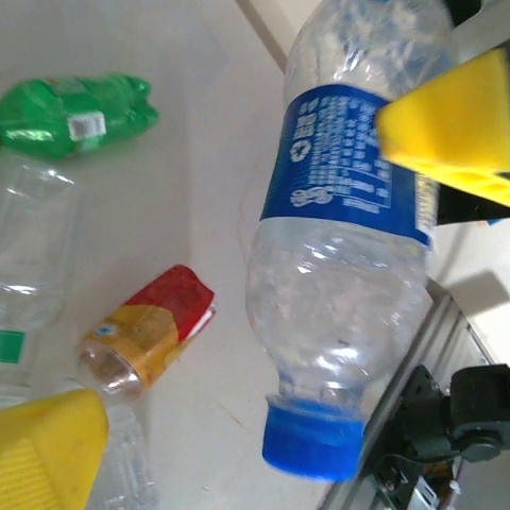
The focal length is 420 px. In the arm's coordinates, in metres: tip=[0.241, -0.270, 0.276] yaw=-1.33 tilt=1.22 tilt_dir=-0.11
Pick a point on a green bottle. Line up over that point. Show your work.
Green bottle: pixel (72, 118)
Going straight down, the gripper lands at: (26, 503)
Error right in the image ≈ -0.070 m (measured parallel to the ground, though from here the point appears right of the landing spot)
Error up in the image ≈ 0.248 m
Image right, in the arm's axes = (cos(yaw), sin(yaw)) = (cos(-1.33), sin(-1.33)) = (0.238, -0.971)
Image up, in the arm's axes = (-sin(yaw), cos(yaw)) = (0.971, 0.238)
Move = error right × image right + error up × image up = -0.070 × (0.238, -0.971) + 0.248 × (0.971, 0.238) = (0.224, 0.127) m
Goal = tip + move = (0.241, -0.270) + (0.224, 0.127) = (0.465, -0.143) m
Length of the move = √(0.224² + 0.127²) = 0.257 m
Lined up before the move (within 0.02 m)? 0.257 ≥ 0.02, so no
